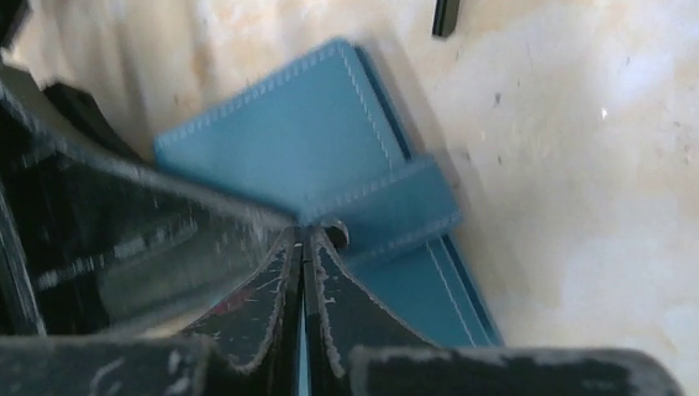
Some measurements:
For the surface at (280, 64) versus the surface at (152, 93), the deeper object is the surface at (152, 93).
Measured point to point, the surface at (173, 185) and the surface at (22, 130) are 51 millimeters apart.
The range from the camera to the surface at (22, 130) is 158 millimeters.
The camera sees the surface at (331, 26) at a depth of 170 millimeters.
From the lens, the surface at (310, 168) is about 156 millimeters away.
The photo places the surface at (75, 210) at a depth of 160 millimeters.
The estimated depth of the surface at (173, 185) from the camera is 158 millimeters.
